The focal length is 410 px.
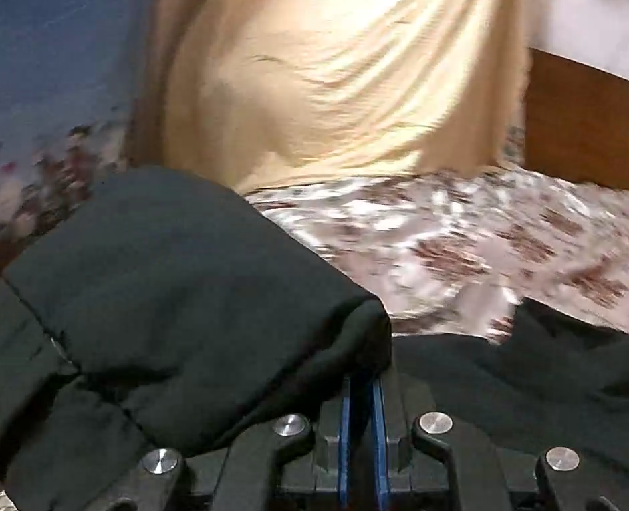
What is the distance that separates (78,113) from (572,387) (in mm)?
1011

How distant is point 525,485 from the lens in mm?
59

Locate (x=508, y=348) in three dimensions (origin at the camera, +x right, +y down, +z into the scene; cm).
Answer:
(22.8, 11.3, 44.3)

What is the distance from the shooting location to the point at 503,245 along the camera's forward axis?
816mm

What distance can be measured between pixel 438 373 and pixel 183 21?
1228 millimetres

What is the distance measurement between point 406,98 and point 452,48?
25.0 centimetres

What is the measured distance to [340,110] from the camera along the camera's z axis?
1.103m

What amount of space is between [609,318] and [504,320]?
0.236 m

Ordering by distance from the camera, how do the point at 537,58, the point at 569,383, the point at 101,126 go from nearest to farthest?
the point at 569,383
the point at 101,126
the point at 537,58

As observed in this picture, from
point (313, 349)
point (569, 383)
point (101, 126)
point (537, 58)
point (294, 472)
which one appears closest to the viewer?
point (294, 472)

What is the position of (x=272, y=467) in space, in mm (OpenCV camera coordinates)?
(-8, 39, 68)

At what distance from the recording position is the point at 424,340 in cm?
46.5

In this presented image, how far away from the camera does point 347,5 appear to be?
1.142m

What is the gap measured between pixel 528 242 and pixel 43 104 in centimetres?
110.6

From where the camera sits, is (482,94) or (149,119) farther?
(482,94)

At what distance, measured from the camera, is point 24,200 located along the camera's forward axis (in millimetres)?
663

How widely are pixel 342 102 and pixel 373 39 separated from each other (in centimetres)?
25.3

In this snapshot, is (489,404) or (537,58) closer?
(489,404)

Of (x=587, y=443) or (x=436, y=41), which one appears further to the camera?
(x=436, y=41)

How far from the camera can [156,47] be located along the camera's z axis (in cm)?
107.8

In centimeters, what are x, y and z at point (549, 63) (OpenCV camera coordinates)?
(89.5, -74.8, 128.2)

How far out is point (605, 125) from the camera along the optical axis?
1.296 metres

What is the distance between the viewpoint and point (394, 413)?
8.1cm
